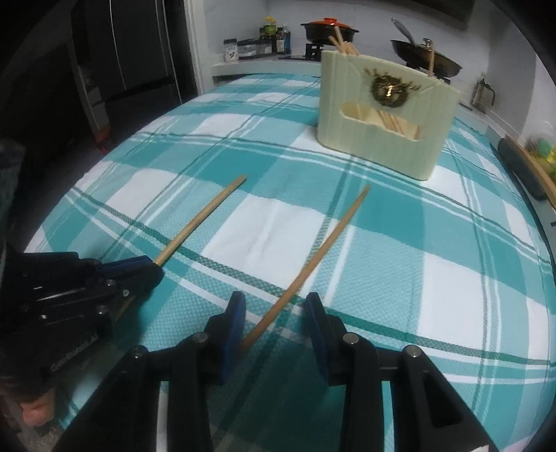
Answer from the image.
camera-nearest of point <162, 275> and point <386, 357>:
Point <386, 357>.
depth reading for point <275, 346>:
115 mm.
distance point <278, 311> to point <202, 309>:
50 mm.
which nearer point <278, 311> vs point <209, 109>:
Point <278, 311>.
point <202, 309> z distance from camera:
130 mm.
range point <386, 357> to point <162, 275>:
152 mm.
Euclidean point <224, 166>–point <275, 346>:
192 mm.
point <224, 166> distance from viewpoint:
226 mm.
